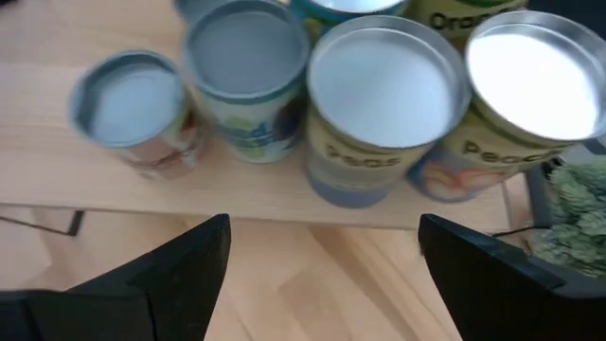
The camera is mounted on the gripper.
Based on the hand-eye camera, up or down to aim at the short teal can at x=318, y=20?
Answer:
Direction: up.
After going 20 centimeters forward, am I still short of the short teal can at x=318, y=20? Yes or no?
Answer:
No.
